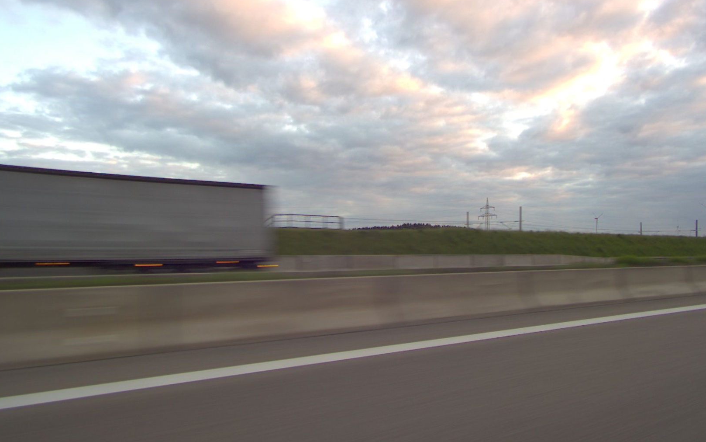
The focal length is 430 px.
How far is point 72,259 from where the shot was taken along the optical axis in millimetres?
15423

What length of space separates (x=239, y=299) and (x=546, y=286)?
21.9 ft

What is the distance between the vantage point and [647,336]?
6.45 metres

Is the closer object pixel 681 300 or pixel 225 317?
pixel 225 317

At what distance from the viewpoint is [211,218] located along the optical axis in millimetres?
17381

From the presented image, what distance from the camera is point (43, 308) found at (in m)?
5.02

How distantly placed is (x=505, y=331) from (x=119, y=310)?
18.0 feet

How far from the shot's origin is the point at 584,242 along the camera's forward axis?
47559 mm

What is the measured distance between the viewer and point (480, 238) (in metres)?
40.6

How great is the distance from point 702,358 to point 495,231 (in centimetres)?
3905

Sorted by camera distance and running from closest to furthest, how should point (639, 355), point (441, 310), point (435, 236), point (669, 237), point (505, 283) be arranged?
point (639, 355) < point (441, 310) < point (505, 283) < point (435, 236) < point (669, 237)

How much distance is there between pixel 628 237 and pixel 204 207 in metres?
55.1

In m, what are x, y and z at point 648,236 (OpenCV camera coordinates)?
(39.61, 2.04, 56.86)

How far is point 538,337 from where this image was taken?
20.7 feet

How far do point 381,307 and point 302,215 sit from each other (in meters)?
12.5

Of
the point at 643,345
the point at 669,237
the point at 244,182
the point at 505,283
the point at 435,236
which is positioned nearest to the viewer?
the point at 643,345

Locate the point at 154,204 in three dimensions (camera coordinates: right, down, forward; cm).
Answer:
(-748, -57, 1640)

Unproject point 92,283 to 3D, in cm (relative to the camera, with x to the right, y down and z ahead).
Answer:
(-335, 77, 557)

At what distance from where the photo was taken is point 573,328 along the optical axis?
694 cm

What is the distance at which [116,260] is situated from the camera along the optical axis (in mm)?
15651

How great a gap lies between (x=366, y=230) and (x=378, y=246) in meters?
2.16

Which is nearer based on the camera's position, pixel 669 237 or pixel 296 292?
pixel 296 292

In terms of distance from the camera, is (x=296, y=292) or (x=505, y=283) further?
(x=505, y=283)
